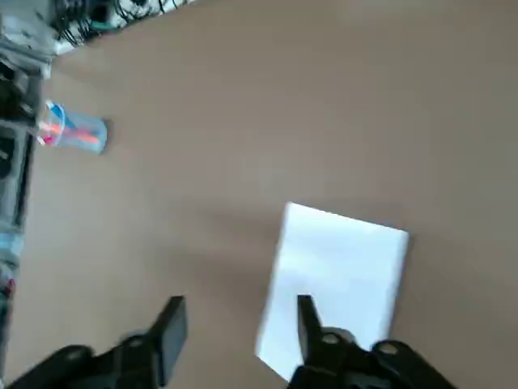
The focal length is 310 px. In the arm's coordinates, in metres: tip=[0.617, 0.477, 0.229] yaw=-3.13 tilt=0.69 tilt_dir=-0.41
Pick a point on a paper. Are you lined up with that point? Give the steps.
Paper: pixel (341, 267)
Spot straight below the gripper: (381, 270)
Offset right in the picture ~ -0.045 m
Offset up in the picture ~ 0.002 m
Picture right, in the arm's axes = (cos(yaw), sin(yaw)) = (cos(-3.13), sin(-3.13)) = (-1.000, -0.012)
Picture up, in the arm's axes = (-sin(yaw), cos(yaw)) = (0.012, -1.000)
Move = offset right * picture right + offset up * picture up = -0.045 * (-1.000, -0.012) + 0.002 * (0.012, -1.000) = (0.045, -0.001) m
Target = tip + move = (0.617, 0.477) + (0.045, -0.001) = (0.662, 0.476) m
Length of the move = sqrt(0.045**2 + (-0.001)**2) = 0.045 m
Lined up (within 0.02 m)? 0.045 >= 0.02, so no
